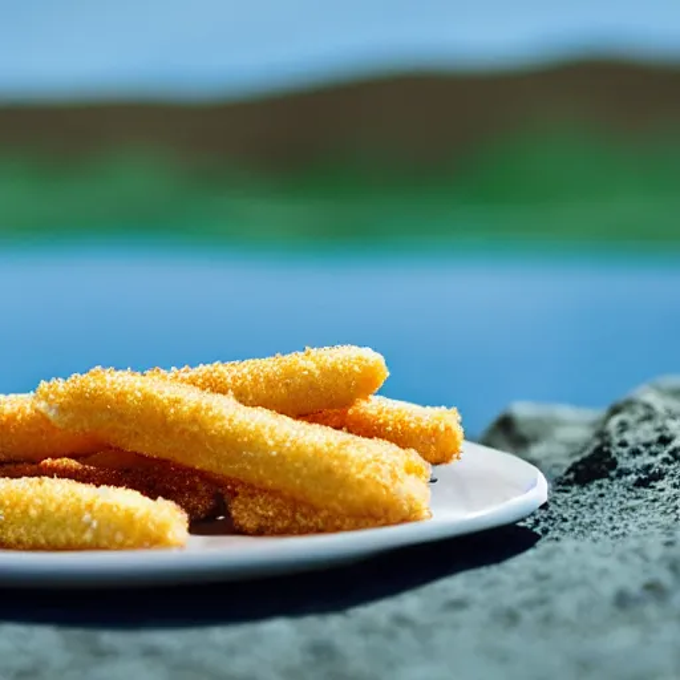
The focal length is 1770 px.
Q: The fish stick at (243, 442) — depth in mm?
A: 429
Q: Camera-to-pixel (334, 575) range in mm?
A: 414
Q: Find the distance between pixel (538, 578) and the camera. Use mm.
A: 400
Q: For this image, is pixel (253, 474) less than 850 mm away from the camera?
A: yes
